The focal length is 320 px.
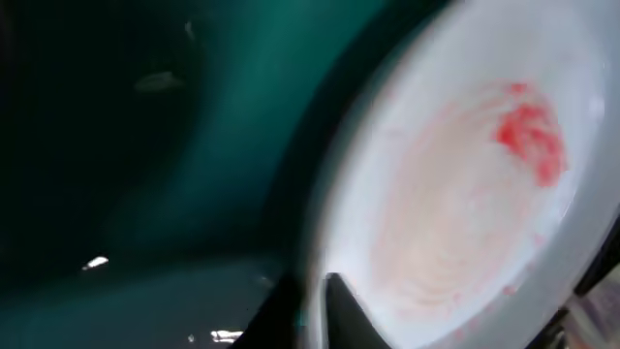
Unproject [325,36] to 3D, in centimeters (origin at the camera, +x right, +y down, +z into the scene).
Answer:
(0.4, -3.7, 8.3)

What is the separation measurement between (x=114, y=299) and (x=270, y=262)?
0.04 meters

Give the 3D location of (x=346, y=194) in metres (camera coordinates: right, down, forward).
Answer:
(0.011, 0.006, 0.101)

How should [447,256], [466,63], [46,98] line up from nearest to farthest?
1. [46,98]
2. [466,63]
3. [447,256]

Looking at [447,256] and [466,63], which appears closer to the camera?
[466,63]

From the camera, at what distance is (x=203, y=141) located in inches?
3.05

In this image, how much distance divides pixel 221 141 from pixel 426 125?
0.223 ft

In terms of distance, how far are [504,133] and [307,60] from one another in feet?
0.29

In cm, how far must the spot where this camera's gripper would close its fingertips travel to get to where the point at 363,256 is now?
2.5

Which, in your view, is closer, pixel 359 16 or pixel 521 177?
pixel 359 16

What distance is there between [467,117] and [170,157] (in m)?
0.10

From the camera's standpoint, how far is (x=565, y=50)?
0.12m

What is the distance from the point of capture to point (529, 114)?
12.5cm

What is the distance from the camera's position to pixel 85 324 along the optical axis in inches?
3.23

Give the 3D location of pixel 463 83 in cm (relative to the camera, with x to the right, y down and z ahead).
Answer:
(5.2, -3.2, 10.8)

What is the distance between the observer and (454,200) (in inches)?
4.83

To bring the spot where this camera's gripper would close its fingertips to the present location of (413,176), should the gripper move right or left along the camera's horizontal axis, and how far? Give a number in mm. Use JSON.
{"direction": "right", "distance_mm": 37}

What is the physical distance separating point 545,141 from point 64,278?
17.6 cm

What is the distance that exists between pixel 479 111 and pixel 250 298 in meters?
0.10

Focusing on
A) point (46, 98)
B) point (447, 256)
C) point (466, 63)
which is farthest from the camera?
point (447, 256)

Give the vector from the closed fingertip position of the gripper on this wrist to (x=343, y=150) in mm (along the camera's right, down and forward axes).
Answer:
(11, -41, 2)

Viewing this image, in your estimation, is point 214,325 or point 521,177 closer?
point 214,325

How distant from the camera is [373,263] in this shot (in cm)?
11.3

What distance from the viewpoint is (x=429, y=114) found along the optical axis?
10.6 cm

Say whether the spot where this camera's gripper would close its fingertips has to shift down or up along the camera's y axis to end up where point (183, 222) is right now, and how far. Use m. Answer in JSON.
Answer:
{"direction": "up", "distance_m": 0.021}

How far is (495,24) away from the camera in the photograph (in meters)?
0.10

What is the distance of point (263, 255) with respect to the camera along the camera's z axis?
0.313ft
